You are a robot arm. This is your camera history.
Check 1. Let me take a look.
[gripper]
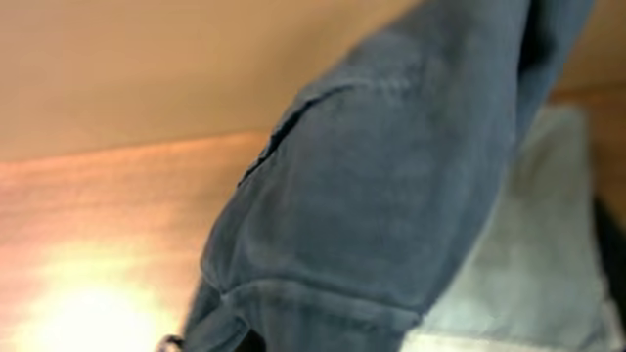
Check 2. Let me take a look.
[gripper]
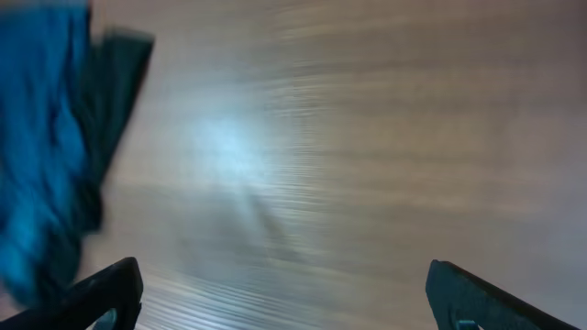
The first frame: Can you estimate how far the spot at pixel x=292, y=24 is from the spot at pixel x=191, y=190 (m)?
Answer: Approx. 0.243 m.
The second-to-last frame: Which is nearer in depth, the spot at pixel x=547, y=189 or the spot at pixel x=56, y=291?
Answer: The spot at pixel x=547, y=189.
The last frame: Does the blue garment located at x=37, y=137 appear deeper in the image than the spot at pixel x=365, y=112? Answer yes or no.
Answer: Yes.
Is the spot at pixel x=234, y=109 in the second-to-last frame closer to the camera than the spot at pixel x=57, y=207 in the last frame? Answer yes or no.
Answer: Yes.
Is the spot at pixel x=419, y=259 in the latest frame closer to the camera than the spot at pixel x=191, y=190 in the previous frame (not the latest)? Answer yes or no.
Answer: Yes.
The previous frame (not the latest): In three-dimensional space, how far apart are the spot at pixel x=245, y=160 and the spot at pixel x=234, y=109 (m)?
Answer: Approx. 0.068 m.
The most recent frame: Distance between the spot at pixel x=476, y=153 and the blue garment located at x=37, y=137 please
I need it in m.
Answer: Approx. 0.653 m.
